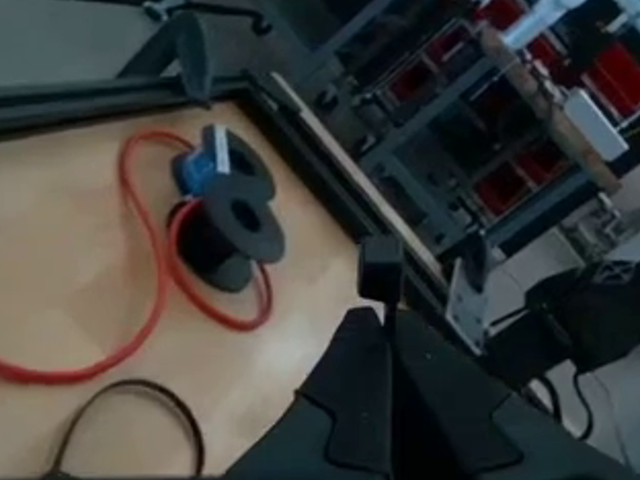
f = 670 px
Estimate depth: point column 530, row 136. Use centimeters.
roughly 317.9 cm
What depth would a depth sensor at the camera report for point column 226, row 427, in centimeters?
roughly 32.4 cm
Let me know the depth of point column 390, row 222. Use centimeters.
roughly 68.3 cm
What's the camera's distance to point column 323, row 132, in centimeters?
roughly 74.1 cm
How much distance separates the camera from point column 48, row 357, in centimeters?
roughly 26.9 cm
What is the distance between the camera and point column 156, row 355, in centimeters?
roughly 31.9 cm
